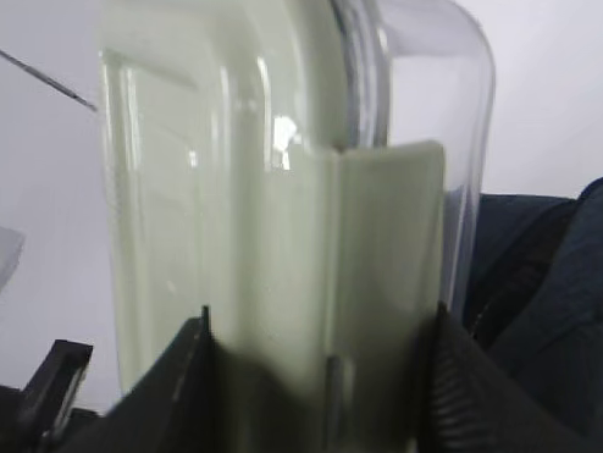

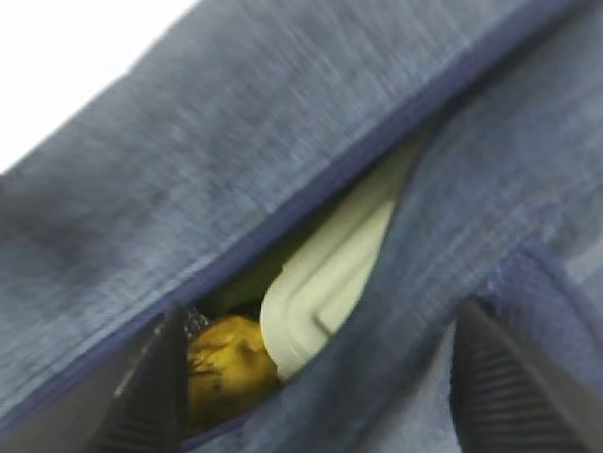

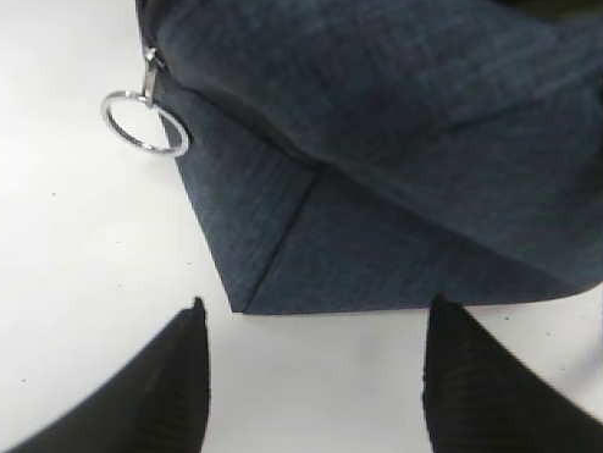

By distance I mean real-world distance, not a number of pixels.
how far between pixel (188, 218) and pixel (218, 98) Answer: ~9.9cm
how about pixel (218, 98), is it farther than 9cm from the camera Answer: yes
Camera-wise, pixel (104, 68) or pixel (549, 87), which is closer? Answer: pixel (549, 87)
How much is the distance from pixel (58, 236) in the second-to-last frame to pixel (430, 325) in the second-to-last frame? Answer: ~9.7cm
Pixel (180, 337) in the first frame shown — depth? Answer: ~10.8cm
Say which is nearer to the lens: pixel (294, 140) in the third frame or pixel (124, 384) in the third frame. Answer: pixel (124, 384) in the third frame
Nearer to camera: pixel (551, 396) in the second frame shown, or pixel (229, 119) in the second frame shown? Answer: pixel (551, 396) in the second frame shown
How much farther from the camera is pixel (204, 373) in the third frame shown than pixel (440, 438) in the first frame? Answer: 2.3cm
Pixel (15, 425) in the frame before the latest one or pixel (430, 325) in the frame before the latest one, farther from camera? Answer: pixel (15, 425) in the frame before the latest one
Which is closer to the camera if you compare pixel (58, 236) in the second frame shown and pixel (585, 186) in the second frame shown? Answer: pixel (585, 186) in the second frame shown
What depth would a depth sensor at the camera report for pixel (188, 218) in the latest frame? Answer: ~25.7cm
